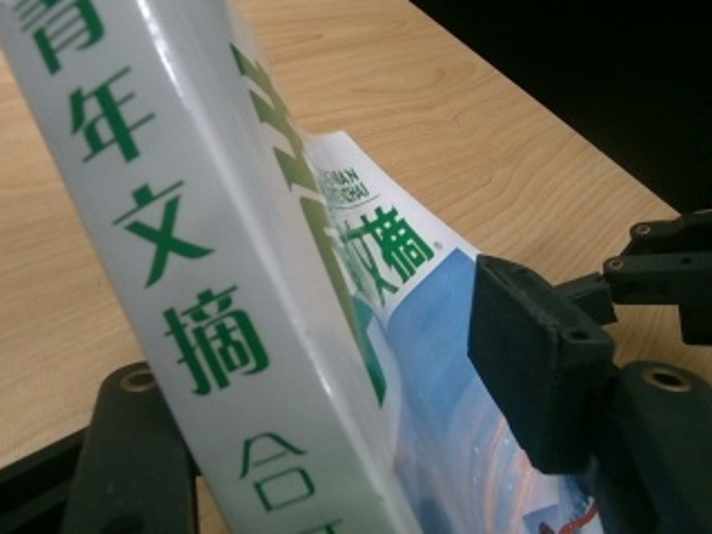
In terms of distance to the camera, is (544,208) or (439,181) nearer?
(439,181)

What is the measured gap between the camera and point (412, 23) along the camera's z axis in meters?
0.398

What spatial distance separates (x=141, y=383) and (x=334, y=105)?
0.246 meters

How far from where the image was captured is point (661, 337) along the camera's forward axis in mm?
262

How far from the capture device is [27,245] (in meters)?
0.162

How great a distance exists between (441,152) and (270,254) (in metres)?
0.259

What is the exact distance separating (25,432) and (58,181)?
10.0 cm

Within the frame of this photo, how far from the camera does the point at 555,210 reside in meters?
0.304

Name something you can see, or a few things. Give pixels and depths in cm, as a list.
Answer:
- magazine (216, 277): 5.3 cm

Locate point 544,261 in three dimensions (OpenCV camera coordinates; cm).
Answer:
(10.1, -0.3, 26.8)

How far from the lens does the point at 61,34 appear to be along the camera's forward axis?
0.050m

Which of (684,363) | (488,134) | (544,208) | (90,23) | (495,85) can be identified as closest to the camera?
(90,23)

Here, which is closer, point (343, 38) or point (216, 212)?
point (216, 212)

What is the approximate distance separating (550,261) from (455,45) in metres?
0.223

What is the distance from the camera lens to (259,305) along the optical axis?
53 millimetres

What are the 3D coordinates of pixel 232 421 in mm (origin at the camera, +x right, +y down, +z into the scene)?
(-14, 18, 55)

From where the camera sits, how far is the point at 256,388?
0.178ft

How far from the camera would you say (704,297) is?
18.4 centimetres
